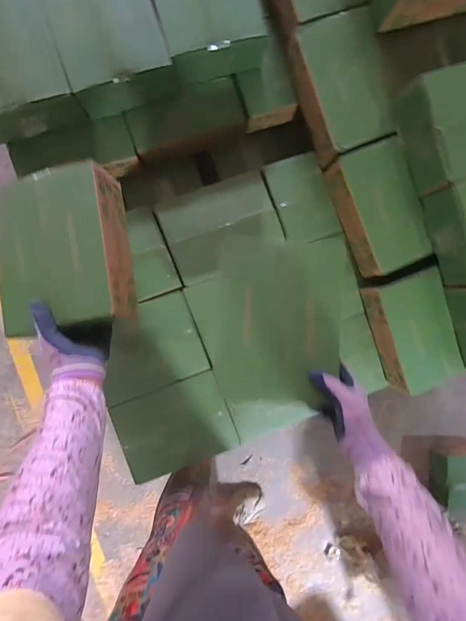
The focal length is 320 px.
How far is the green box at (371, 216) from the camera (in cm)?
70.7
